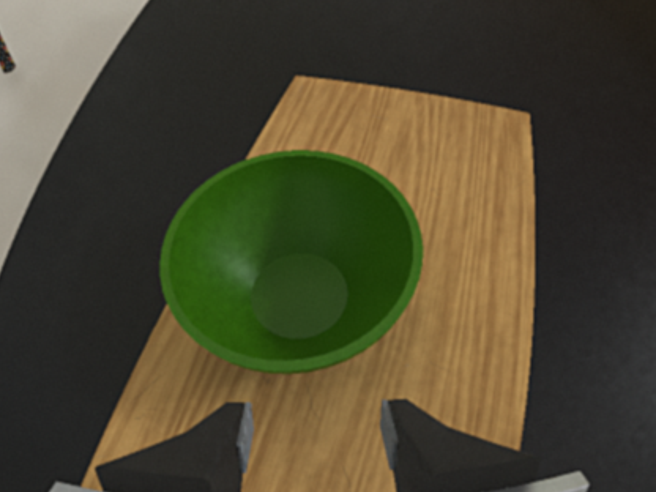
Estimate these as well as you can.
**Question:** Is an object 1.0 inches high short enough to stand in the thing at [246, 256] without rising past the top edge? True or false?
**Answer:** True.

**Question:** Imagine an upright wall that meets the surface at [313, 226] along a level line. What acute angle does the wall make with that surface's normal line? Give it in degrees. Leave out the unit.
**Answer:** 49

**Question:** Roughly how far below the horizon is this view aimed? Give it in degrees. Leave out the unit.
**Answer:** 55

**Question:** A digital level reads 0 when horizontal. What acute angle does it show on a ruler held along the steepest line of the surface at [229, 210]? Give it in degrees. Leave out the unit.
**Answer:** 62

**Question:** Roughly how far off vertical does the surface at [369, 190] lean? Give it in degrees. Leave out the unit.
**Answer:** 16

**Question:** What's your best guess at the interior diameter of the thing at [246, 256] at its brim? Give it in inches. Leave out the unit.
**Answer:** 4.7

